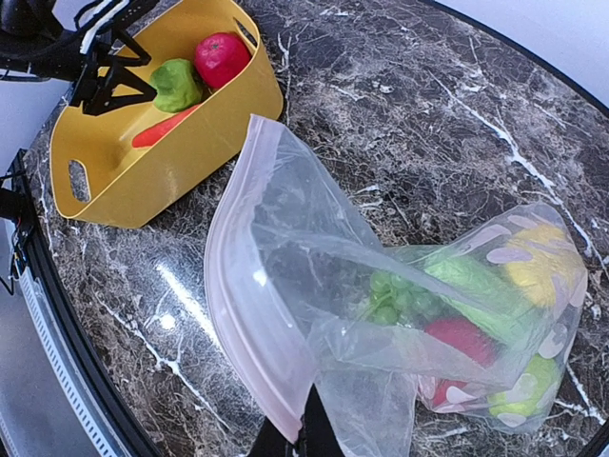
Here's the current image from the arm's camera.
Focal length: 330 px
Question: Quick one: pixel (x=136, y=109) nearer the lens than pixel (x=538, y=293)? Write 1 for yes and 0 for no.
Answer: 0

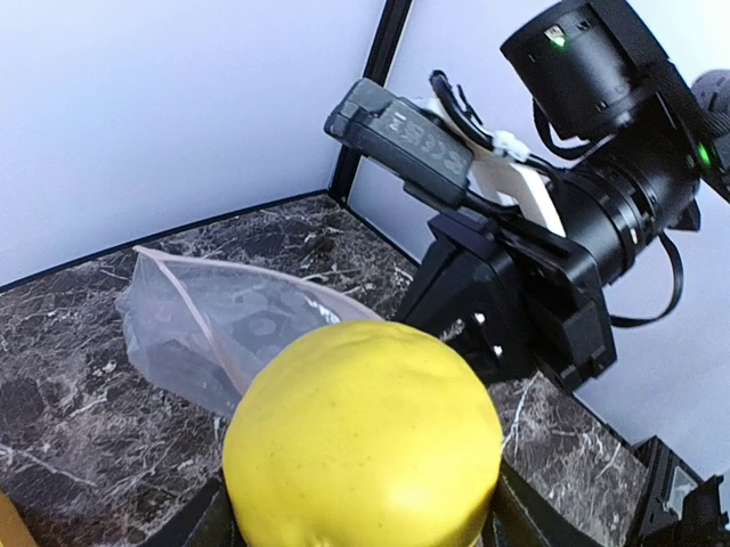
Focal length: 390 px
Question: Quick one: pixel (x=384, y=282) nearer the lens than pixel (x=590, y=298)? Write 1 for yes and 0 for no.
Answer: 0

